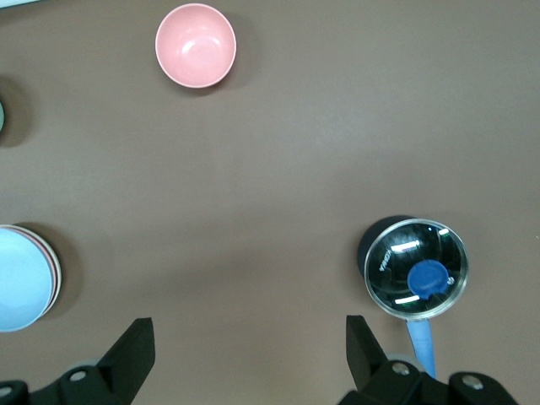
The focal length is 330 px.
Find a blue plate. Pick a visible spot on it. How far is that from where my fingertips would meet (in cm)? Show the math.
Where the fingertips would meet: at (250, 322), depth ≈ 16.4 cm
Blue plate: at (18, 280), depth ≈ 63.8 cm
Forward = object depth - fingertip depth = 63.8 - 16.4 = 47.4 cm
Right of the fingertips ≈ -48.9 cm
Down from the fingertips ≈ 9.2 cm
Distance = √(forward² + right² + down²) = √(47.4² + (-48.9)² + 9.2²) = 68.7 cm
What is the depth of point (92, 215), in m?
0.642
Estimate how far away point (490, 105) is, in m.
0.582
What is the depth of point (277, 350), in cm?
65.7
